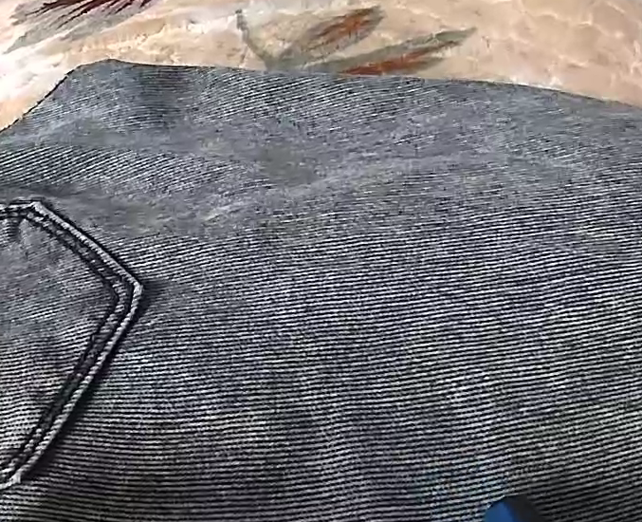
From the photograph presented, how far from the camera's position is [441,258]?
0.153 metres

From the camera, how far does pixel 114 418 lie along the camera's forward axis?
125mm

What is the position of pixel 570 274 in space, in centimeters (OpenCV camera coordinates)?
(6.8, 0.2, 14.8)

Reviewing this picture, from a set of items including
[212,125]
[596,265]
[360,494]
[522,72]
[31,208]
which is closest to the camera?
[360,494]

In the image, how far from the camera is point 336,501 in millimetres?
117

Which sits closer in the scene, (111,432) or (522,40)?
(111,432)

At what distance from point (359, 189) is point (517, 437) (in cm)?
8.2

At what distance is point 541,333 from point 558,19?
19.5 cm

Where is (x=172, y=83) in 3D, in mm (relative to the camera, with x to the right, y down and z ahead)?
(-54, -68, 208)

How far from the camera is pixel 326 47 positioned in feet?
0.848

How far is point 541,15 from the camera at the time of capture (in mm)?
262

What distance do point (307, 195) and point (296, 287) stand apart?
32mm

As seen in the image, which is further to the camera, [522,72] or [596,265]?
[522,72]

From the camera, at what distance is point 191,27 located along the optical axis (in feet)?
0.929

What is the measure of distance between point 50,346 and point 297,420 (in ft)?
0.214

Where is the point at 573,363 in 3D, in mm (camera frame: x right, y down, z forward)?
(63, 23, 134)

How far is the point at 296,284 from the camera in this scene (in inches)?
5.88

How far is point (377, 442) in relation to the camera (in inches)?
4.91

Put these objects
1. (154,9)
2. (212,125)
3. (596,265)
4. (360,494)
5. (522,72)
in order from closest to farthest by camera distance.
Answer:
(360,494) < (596,265) < (212,125) < (522,72) < (154,9)

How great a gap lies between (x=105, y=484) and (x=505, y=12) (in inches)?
10.80

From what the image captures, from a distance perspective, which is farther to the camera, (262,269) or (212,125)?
(212,125)

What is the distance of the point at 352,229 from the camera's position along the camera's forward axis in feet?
0.525

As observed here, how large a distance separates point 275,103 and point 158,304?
0.289 ft
